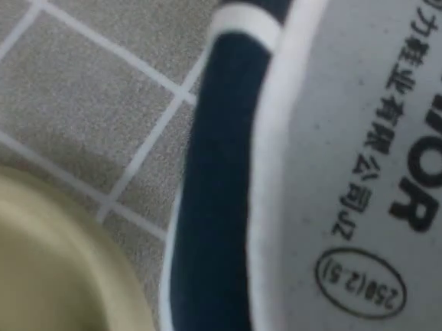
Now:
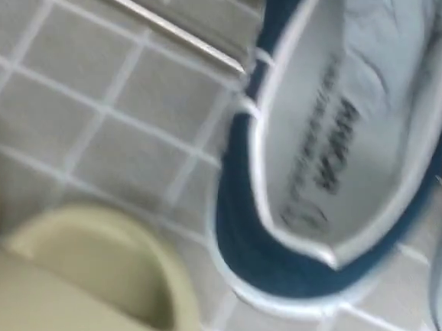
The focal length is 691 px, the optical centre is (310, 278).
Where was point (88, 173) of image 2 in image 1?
[0, 109]
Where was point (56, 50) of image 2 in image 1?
out of view
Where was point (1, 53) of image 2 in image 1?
out of view
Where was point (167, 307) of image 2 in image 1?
out of view
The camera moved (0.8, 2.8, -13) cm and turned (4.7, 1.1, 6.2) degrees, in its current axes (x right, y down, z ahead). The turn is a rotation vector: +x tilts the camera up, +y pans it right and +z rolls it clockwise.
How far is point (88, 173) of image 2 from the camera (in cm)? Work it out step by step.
Match in image 1: (0, 109)
Lens distortion: small
Without the rotation = (0, 109) rotated by (-4.7, -1.1, -6.2) degrees = (-25, 201)
Shift in x = -25 - 88 = -113 px
Pixels from centre = -25 - 310 = -335 px
Depth = (focal length × move right - pixels from centre × move ahead) / shift = (691 × 0.8 - (-335) × (-13)) / (-113) = (552.8 - 4355) / (-113) = -3802.2 / (-113) = 33.6 cm
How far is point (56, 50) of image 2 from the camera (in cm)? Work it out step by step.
Match in image 1: out of view, so can't triangulate
Depth by eye ≈ 34.5 cm
